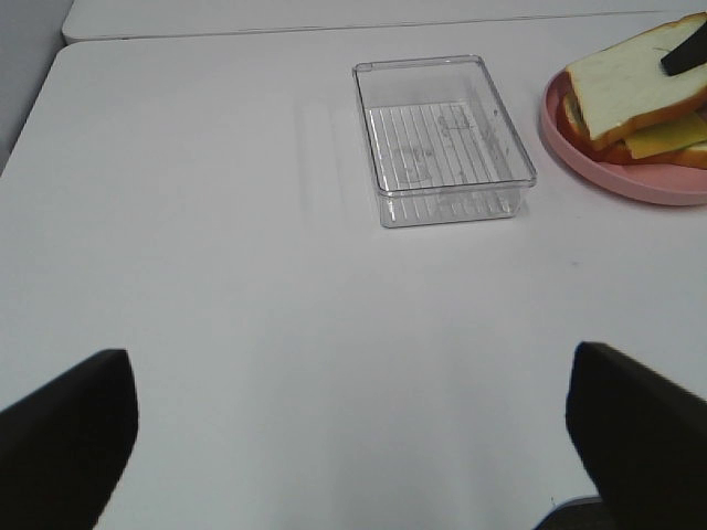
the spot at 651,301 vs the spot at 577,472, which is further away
The spot at 651,301, it's more distant.
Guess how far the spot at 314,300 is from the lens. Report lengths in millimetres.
That's 429 mm.
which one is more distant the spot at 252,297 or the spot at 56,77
The spot at 56,77 is further away.
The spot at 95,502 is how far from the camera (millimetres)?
103 mm from the camera.
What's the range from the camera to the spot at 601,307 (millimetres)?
Maybe 426 mm.
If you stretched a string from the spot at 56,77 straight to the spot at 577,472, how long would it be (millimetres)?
~640 mm
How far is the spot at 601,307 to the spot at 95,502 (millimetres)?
It's about 403 mm.
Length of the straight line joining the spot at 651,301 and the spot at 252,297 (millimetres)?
Just about 312 mm.
